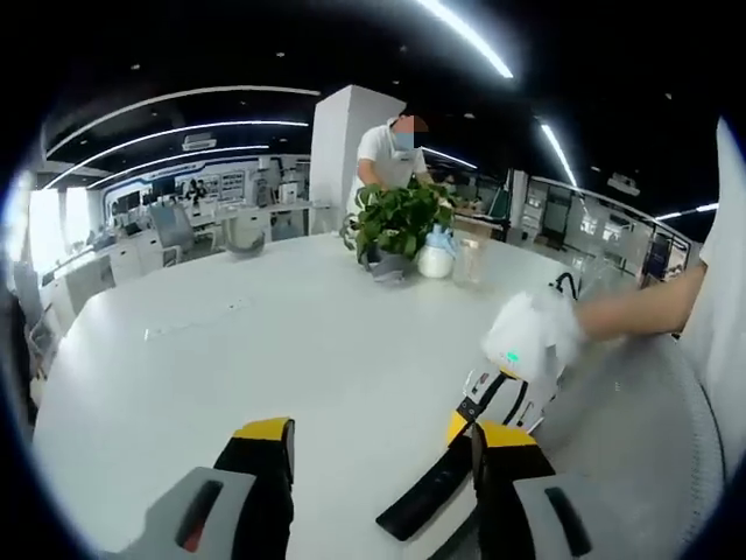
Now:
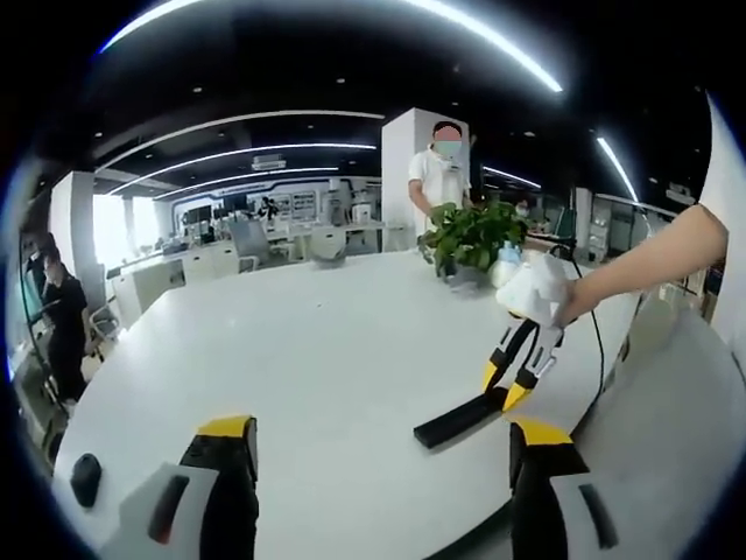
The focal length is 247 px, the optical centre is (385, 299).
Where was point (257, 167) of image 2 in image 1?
[187, 147]
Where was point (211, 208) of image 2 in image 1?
[140, 194]
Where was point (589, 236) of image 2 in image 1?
[522, 216]
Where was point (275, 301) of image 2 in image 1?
[189, 302]
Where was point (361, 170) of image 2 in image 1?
[292, 148]
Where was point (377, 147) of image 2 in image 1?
[308, 124]
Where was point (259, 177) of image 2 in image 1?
[189, 158]
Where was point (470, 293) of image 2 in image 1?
[395, 283]
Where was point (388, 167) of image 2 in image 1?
[318, 145]
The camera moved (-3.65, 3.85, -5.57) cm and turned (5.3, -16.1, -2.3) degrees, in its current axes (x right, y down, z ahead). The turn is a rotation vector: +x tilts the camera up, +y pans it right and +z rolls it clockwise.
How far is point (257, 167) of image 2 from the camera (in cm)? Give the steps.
Match in image 1: (187, 147)
Lens distortion: too large to triangulate
Depth ~ 436.5 cm
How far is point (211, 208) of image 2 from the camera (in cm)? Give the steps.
Match in image 1: (140, 194)
Lens distortion: too large to triangulate
Depth ~ 405.3 cm
